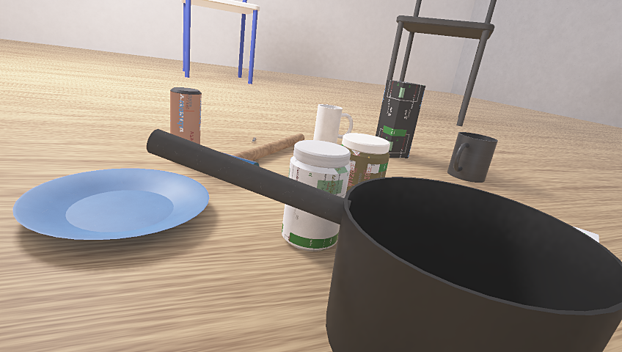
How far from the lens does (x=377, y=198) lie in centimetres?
34.5

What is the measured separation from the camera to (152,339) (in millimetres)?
261

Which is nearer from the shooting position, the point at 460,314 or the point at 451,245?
the point at 460,314

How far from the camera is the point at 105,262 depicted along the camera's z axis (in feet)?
1.109

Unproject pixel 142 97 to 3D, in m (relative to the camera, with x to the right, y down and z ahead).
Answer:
(-0.598, -0.277, 1.206)

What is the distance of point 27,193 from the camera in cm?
40.5

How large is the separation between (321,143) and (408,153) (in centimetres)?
54.4

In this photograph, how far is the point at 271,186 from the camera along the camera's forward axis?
0.272 metres

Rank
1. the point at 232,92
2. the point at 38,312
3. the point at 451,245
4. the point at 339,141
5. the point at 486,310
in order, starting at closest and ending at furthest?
the point at 486,310 < the point at 38,312 < the point at 451,245 < the point at 339,141 < the point at 232,92

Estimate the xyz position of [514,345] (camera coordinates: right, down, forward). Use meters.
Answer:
(0.108, 0.090, 0.181)

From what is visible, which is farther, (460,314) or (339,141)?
(339,141)

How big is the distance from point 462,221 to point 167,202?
375 mm

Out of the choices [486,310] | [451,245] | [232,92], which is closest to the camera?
[486,310]

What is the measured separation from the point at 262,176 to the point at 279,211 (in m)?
0.233

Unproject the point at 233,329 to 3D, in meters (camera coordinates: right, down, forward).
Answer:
(-0.064, 0.127, 0.281)

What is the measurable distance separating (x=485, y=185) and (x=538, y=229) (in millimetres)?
487

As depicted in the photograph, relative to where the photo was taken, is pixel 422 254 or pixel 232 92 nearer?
pixel 422 254

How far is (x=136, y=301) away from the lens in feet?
0.971

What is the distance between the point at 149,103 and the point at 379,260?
1.131m

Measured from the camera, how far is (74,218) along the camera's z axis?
0.400m

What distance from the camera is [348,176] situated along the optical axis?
39.3 cm

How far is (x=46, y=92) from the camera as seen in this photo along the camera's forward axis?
1.065 m

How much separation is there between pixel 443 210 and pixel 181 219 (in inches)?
11.78
